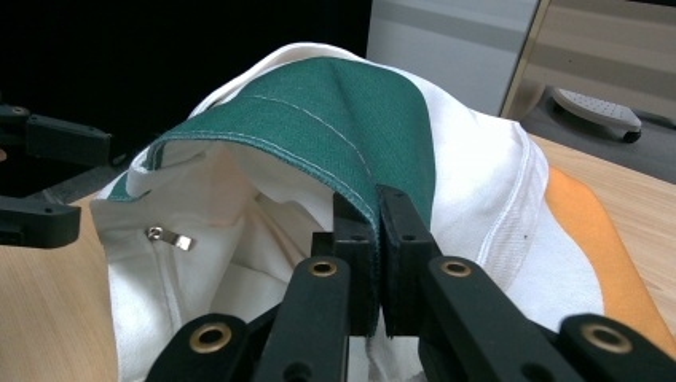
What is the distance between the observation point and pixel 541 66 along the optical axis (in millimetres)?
1299

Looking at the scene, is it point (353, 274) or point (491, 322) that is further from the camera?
point (353, 274)

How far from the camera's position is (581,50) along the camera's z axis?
119.5 cm

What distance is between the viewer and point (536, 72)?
4.330 ft

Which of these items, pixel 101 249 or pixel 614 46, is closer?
pixel 101 249

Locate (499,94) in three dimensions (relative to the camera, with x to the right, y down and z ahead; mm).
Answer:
(667, -395, 1416)

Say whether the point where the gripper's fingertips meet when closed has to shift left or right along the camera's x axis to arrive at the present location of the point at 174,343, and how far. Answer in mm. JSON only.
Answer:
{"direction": "left", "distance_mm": 34}

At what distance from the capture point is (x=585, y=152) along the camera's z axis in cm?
151.9

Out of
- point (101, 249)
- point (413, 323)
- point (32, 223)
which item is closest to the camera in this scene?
point (413, 323)

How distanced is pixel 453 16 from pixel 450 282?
1.572 metres

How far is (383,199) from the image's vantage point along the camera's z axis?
100 millimetres

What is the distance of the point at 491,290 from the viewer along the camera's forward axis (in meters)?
0.064

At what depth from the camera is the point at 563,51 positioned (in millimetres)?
1230

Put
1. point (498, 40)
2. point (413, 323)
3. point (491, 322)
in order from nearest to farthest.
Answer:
point (491, 322) < point (413, 323) < point (498, 40)

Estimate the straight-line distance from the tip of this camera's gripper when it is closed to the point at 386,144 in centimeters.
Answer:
4.8

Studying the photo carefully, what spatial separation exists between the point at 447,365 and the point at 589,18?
4.853 ft

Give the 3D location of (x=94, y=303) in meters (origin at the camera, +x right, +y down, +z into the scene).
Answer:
(-0.199, 0.093, 0.282)

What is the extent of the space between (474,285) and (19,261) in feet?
1.319

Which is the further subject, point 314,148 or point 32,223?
point 32,223

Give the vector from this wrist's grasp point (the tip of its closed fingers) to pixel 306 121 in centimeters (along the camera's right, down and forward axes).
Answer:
(-1.8, -2.7, -1.2)

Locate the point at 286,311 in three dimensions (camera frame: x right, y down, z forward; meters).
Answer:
(-0.009, 0.020, 0.059)

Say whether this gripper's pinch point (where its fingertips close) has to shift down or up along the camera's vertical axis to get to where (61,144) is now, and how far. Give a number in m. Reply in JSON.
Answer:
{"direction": "up", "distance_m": 0.034}

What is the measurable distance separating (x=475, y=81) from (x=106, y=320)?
4.984ft

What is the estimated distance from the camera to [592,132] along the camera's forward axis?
1.641 m

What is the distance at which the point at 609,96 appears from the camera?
3.956 ft

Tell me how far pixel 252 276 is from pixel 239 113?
0.604ft

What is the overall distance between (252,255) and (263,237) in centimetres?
1.6
